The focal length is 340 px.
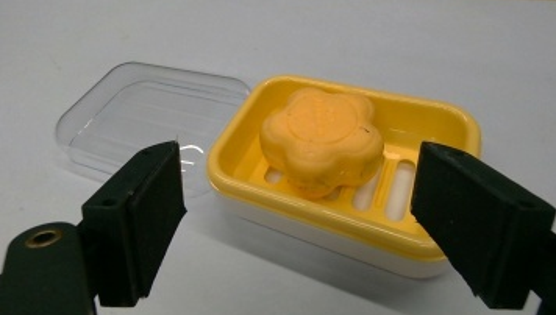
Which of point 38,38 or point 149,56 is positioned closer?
point 149,56

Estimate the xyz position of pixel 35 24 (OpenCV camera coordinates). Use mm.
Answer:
(-291, -160, 392)

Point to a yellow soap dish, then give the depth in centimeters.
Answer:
(328, 219), 15.2 centimeters

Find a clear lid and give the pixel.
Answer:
(149,119)

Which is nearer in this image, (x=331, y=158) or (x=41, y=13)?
(x=331, y=158)

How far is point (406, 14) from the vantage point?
31.5cm

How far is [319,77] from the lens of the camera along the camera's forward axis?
0.270 m

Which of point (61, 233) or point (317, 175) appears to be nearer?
point (61, 233)

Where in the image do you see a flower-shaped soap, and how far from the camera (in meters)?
(320,139), 0.168 meters

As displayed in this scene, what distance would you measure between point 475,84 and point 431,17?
9.6 cm

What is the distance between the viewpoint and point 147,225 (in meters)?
0.073

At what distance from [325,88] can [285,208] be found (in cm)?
8.5

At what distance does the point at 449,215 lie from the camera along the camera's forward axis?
8.2cm

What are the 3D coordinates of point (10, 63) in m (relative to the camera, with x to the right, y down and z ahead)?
(-0.279, -0.098, 0.340)

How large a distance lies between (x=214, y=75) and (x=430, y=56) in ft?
0.577

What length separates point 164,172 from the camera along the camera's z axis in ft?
0.270

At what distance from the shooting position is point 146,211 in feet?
0.236

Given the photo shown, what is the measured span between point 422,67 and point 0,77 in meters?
0.392

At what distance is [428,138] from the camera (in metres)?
0.198

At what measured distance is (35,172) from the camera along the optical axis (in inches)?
9.37
